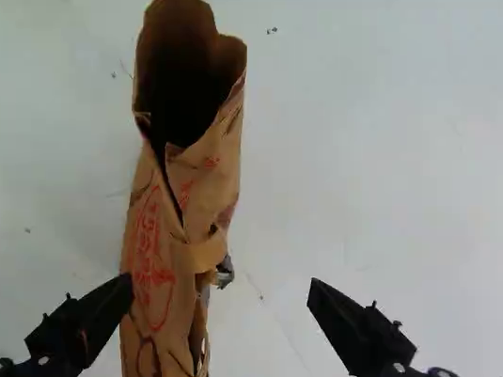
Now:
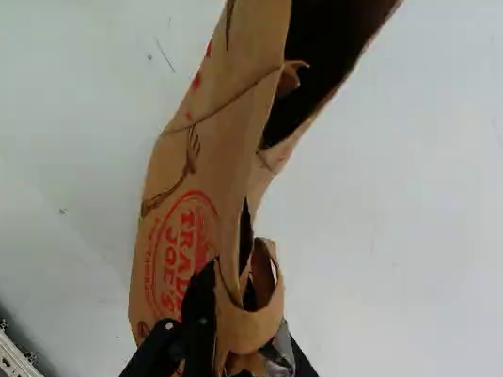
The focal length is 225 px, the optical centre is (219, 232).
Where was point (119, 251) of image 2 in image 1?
[90, 268]
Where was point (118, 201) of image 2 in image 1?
[87, 217]
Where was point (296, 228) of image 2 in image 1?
[269, 238]
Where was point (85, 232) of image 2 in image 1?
[53, 250]
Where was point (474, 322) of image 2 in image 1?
[448, 321]
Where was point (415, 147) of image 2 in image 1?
[377, 156]
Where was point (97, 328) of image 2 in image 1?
hidden
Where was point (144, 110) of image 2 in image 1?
[109, 126]
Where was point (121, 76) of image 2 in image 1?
[84, 93]
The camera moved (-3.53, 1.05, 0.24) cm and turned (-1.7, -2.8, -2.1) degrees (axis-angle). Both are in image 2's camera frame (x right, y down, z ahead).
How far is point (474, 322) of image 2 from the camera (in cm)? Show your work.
In image 1: (448, 321)
Lens distortion: too large to triangulate
Depth ~ 63.1 cm
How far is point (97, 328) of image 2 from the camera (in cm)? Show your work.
In image 1: hidden, so can't triangulate
Depth ~ 53.5 cm
